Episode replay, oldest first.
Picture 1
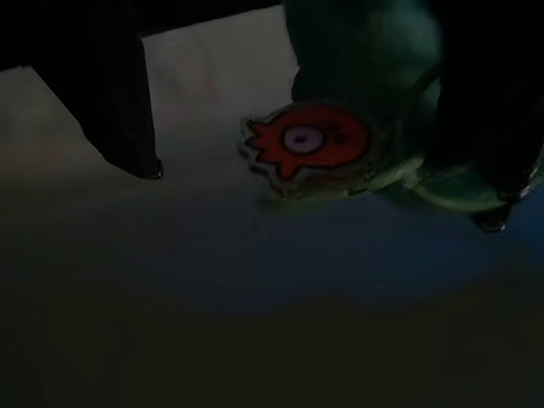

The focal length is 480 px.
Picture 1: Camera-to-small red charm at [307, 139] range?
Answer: 4.0 inches.
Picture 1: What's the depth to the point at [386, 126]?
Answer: 4.0 inches.
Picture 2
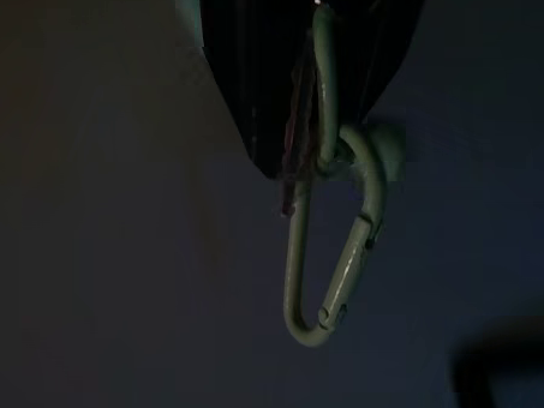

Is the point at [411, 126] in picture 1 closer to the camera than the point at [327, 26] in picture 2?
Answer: No.
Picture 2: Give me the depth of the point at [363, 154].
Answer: 3.1 inches.
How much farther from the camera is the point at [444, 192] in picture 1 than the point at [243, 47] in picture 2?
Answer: 1.4 inches.
